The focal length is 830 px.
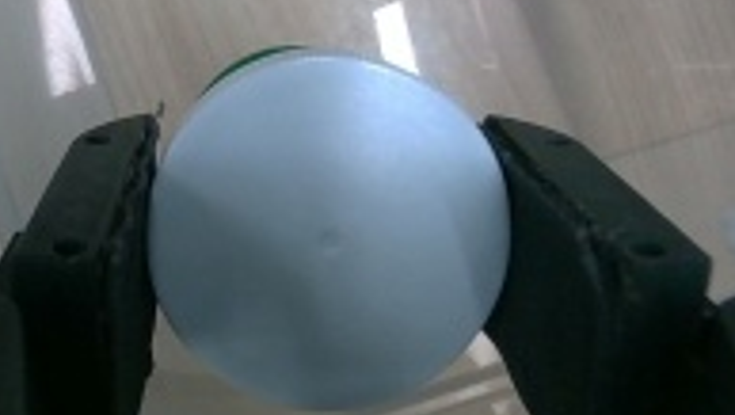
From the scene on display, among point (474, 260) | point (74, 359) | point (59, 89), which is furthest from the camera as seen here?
point (59, 89)

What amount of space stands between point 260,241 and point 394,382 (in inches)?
0.82

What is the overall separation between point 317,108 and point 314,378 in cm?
2.9

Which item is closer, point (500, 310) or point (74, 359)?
point (74, 359)

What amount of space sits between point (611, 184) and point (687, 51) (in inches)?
4.77

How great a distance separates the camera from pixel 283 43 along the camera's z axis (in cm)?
18.2

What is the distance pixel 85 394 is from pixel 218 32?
0.120 m

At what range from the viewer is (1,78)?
0.570ft

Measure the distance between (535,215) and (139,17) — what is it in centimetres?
11.8

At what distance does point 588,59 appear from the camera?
0.633 feet

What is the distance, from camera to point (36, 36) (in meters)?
0.174

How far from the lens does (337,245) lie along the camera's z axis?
89 mm

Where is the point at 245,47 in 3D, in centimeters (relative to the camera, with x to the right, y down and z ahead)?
(-2.7, -3.6, 18.1)

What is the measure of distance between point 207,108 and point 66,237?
2.2 centimetres

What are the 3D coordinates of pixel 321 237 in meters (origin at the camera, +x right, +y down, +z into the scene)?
(-0.005, 0.003, 0.088)

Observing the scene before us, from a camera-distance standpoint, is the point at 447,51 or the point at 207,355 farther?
the point at 447,51

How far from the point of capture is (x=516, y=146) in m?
0.097

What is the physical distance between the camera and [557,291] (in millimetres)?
85

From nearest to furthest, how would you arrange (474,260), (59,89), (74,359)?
(74,359) → (474,260) → (59,89)

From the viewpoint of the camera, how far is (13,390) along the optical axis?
5.9 centimetres

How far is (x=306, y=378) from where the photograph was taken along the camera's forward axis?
0.297 ft

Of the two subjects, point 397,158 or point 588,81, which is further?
point 588,81

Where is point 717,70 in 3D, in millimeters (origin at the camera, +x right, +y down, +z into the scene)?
(78, -32, 198)
